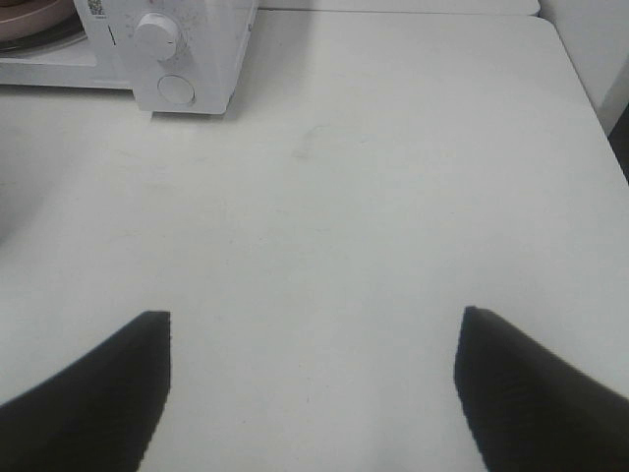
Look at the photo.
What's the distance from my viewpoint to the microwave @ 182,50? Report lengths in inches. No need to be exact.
The depth is 18 in.
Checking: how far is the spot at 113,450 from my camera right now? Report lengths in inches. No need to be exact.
Roughly 3 in.
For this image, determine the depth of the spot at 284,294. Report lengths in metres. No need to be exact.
Approximately 0.40 m.
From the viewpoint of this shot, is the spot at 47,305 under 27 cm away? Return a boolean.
False
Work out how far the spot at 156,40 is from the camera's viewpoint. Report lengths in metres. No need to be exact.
0.44 m from the camera.
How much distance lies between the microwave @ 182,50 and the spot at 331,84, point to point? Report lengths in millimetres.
Somewhere around 186 mm.
